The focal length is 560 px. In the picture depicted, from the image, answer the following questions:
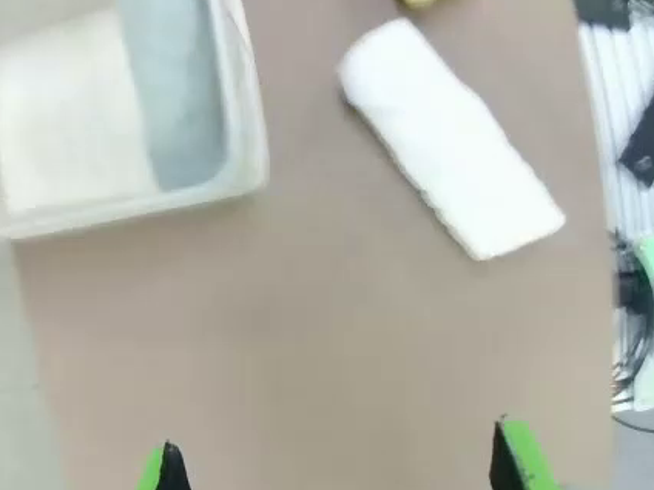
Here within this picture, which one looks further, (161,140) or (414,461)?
(414,461)

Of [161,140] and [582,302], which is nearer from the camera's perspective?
[161,140]

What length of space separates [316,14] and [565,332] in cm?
41.0

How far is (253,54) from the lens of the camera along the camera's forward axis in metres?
0.488

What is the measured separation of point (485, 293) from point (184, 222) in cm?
29.9

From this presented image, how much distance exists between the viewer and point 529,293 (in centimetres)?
55.3

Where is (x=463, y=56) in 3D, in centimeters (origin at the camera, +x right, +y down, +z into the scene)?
(13.6, -18.6, 52.2)

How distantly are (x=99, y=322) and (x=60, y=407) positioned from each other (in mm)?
95

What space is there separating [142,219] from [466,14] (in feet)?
1.219

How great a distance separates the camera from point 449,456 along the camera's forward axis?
1.806ft

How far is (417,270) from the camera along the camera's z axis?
0.530m

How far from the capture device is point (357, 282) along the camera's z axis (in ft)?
1.706

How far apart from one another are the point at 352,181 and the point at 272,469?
288 mm

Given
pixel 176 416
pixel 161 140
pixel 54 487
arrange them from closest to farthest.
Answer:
pixel 161 140
pixel 176 416
pixel 54 487

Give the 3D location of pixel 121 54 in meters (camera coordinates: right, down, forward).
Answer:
(-0.181, -0.176, 0.464)

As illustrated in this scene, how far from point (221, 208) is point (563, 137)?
35.6cm

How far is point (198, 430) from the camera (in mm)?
500

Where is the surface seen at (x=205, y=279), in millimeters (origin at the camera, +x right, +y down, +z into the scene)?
(-108, 31, 493)

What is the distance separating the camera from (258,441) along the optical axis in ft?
1.678

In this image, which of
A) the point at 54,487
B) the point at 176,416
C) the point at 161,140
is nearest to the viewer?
the point at 161,140

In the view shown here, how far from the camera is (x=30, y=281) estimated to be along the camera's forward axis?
1.515 feet

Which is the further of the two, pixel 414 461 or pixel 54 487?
pixel 54 487

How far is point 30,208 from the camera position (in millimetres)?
456
